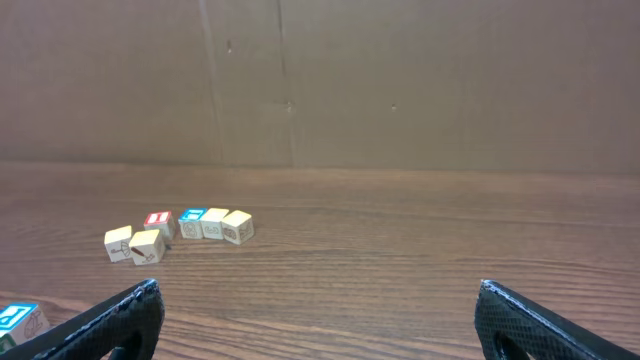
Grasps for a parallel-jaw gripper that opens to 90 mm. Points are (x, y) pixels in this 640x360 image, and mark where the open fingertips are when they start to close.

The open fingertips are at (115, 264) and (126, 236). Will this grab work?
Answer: Yes

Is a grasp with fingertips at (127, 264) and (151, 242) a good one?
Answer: Yes

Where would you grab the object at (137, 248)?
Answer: [[105, 251], [167, 250]]

